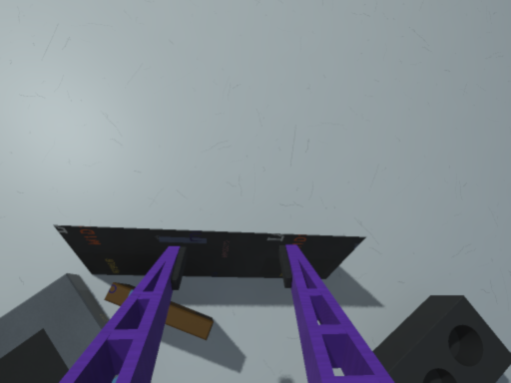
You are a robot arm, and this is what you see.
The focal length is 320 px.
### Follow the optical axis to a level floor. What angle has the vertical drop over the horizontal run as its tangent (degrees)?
70

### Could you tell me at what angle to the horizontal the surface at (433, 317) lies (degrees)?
89

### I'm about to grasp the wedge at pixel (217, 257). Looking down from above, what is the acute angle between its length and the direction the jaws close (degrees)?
2

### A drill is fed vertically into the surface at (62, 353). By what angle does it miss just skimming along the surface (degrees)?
90

